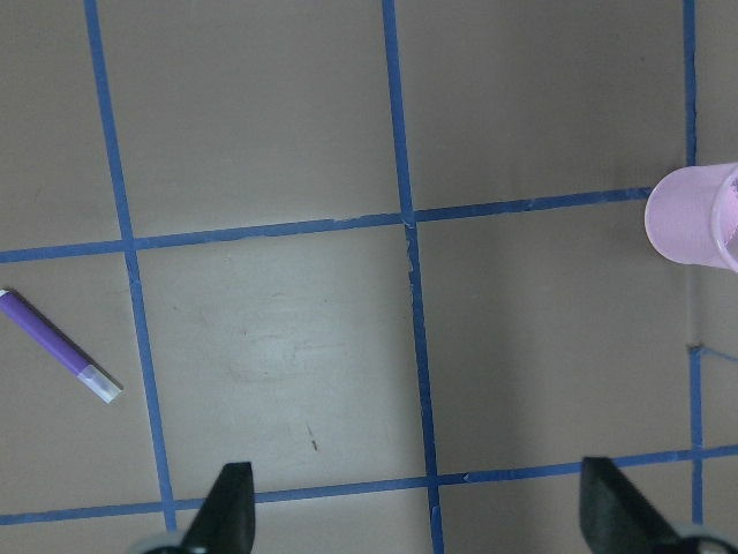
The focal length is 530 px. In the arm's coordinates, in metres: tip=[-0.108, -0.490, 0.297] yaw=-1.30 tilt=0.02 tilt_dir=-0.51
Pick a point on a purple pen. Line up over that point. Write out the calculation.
Purple pen: at (59, 345)
Going straight down, the gripper lands at: (384, 310)
Gap right in the picture ≈ -0.280 m
Gap up in the picture ≈ -0.023 m
Picture right, in the arm's axes = (cos(yaw), sin(yaw)) = (cos(-1.30), sin(-1.30)) = (0.267, -0.964)
Picture up, in the arm's axes = (-sin(yaw), cos(yaw)) = (0.964, 0.267)
Move = gap right · picture right + gap up · picture up = -0.280 · (0.267, -0.964) + (-0.023) · (0.964, 0.267) = (-0.097, 0.264) m
New position = tip + move = (-0.108, -0.490) + (-0.097, 0.264) = (-0.205, -0.226) m
Distance to move = √((-0.097)² + 0.264²) = 0.281 m
Lined up before moving (within 0.02 m)? 0.281 ≥ 0.02, so no
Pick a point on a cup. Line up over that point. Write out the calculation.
Cup: at (694, 215)
Going straight down, the gripper lands at: (384, 310)
Gap right in the picture ≈ 0.223 m
Gap up in the picture ≈ 0.076 m
Picture right, in the arm's axes = (cos(yaw), sin(yaw)) = (cos(-1.30), sin(-1.30)) = (0.267, -0.964)
Picture up, in the arm's axes = (-sin(yaw), cos(yaw)) = (0.964, 0.267)
Move = gap right · picture right + gap up · picture up = 0.223 · (0.267, -0.964) + 0.076 · (0.964, 0.267) = (0.133, -0.195) m
New position = tip + move = (-0.108, -0.490) + (0.133, -0.195) = (0.025, -0.685) m
Distance to move = √(0.133² + (-0.195)²) = 0.236 m
Lined up before moving (within 0.02 m)? 0.236 ≥ 0.02, so no
